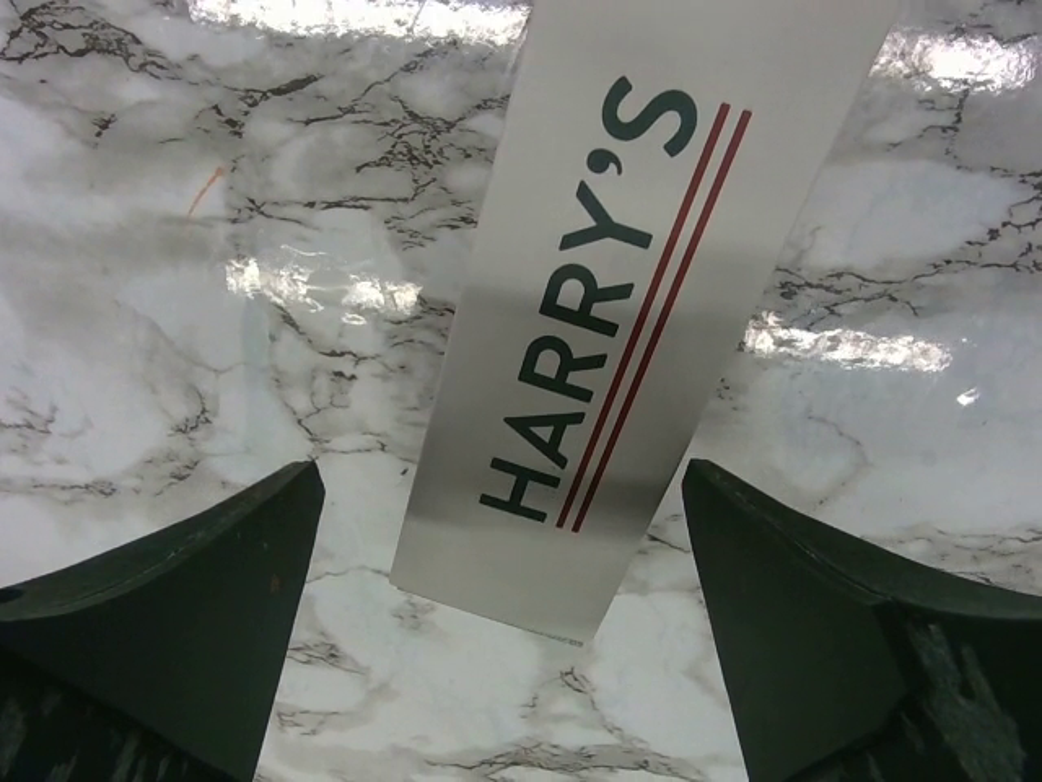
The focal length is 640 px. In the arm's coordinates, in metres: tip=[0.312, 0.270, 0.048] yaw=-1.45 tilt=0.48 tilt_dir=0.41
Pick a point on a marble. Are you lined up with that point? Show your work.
Marble: at (245, 180)
Going straight down, the gripper lands at: (499, 479)
Error right in the picture ~ -0.068 m
Error up in the picture ~ 0.064 m
Picture right, in the arm's axes = (cos(yaw), sin(yaw)) = (cos(-1.45), sin(-1.45)) = (0.121, -0.993)
Picture up, in the arm's axes = (-sin(yaw), cos(yaw)) = (0.993, 0.121)
Move = error right * picture right + error up * picture up = -0.068 * (0.121, -0.993) + 0.064 * (0.993, 0.121) = (0.055, 0.075) m
Target = tip + move = (0.312, 0.270) + (0.055, 0.075) = (0.367, 0.345) m
Length of the move = sqrt(0.055**2 + 0.075**2) = 0.093 m
Lined up (within 0.02 m)? 0.093 >= 0.02, so no
